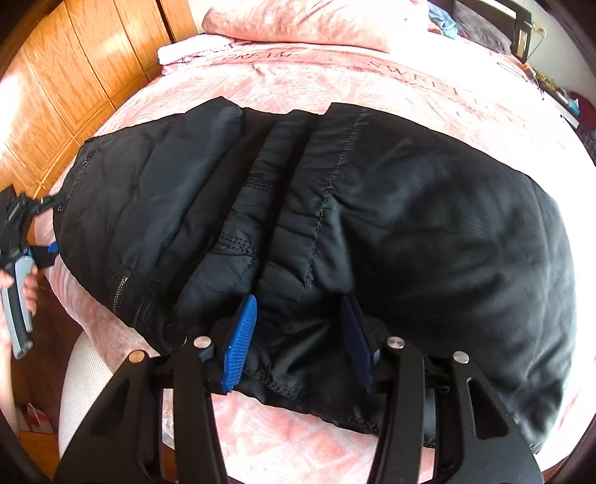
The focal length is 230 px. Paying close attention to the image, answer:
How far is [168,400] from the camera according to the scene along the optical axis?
0.12 m

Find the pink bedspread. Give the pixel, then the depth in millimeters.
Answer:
(298, 77), 302 millimeters

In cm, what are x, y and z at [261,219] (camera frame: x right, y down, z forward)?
(-2.4, -1.6, 14.0)

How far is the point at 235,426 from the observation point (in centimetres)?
11.0

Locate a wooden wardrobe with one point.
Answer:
(75, 67)

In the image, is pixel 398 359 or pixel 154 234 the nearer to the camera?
pixel 398 359

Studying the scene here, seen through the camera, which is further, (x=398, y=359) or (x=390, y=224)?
(x=390, y=224)

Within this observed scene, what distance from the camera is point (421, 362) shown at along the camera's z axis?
62 mm

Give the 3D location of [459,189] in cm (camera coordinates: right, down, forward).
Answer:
(9.9, -3.4, 11.4)

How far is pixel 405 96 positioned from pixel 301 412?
0.38m

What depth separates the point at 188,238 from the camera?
15.8cm

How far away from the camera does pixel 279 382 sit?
4.10 inches

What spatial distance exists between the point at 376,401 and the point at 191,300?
11.8 centimetres

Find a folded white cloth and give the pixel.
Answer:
(186, 51)

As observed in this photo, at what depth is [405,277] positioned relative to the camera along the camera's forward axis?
4.39 inches

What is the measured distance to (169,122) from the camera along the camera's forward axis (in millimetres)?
214

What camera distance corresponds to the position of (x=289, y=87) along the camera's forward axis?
11.28 inches

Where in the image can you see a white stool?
(86,372)

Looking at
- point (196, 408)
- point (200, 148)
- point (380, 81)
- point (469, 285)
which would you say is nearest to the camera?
point (196, 408)

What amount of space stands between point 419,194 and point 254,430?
0.18 metres

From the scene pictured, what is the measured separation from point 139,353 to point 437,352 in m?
0.14
